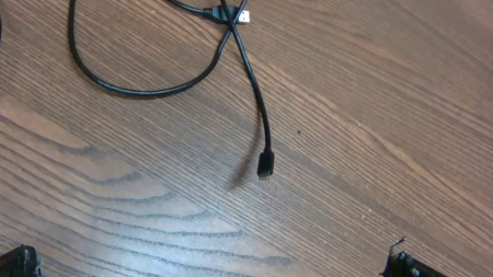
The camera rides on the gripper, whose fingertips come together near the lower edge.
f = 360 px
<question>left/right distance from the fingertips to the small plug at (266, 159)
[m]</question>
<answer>right 0.039 m</answer>
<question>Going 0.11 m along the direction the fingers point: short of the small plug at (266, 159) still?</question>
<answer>yes</answer>
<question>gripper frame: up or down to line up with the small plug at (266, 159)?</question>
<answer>down</answer>
